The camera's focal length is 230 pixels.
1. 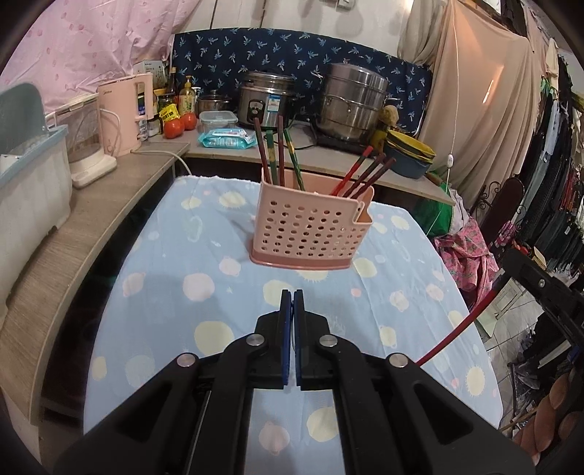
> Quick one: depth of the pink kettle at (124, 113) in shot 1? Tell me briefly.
It's roughly 43.6 cm from the lens.
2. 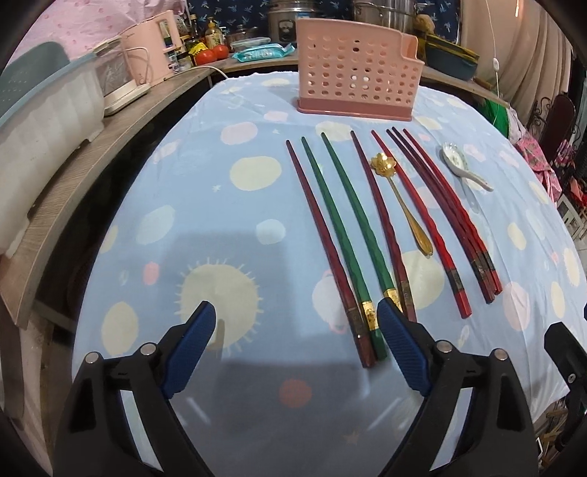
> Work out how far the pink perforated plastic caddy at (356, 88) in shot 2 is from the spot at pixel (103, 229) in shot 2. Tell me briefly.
37.8 cm
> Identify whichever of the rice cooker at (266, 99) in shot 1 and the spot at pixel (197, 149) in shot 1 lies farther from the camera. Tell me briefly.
That's the rice cooker at (266, 99) in shot 1.
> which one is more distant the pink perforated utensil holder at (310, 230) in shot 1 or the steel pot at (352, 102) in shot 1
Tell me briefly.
That's the steel pot.
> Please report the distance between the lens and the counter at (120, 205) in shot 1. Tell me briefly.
The depth is 34.3 cm.
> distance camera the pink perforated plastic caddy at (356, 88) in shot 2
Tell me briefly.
Roughly 25.6 cm from the viewpoint.
